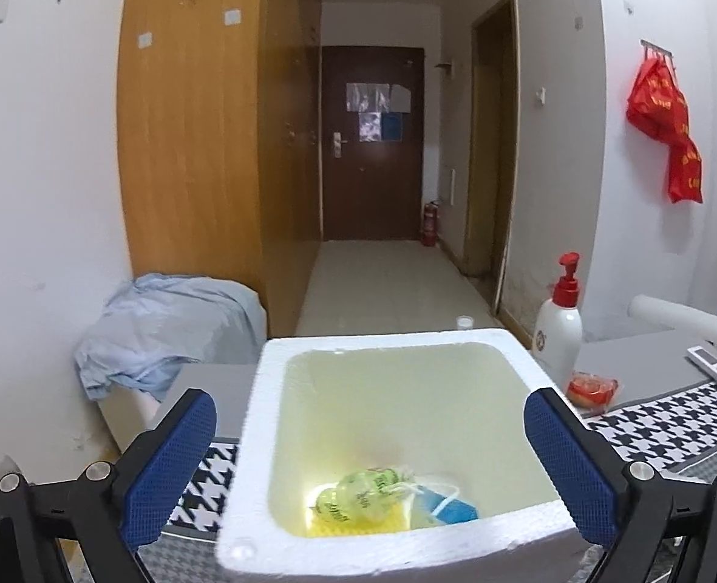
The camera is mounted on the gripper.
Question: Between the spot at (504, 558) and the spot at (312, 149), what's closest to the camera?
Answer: the spot at (504, 558)

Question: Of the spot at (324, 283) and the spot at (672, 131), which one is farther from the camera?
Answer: The spot at (324, 283) is further away.

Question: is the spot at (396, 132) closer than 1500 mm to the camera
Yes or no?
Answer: no

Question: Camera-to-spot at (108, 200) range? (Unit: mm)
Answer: Close to 1147 mm.

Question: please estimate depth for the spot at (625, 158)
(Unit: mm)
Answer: I'd say 1100 mm.

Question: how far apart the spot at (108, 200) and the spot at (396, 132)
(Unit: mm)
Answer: About 2981 mm apart.

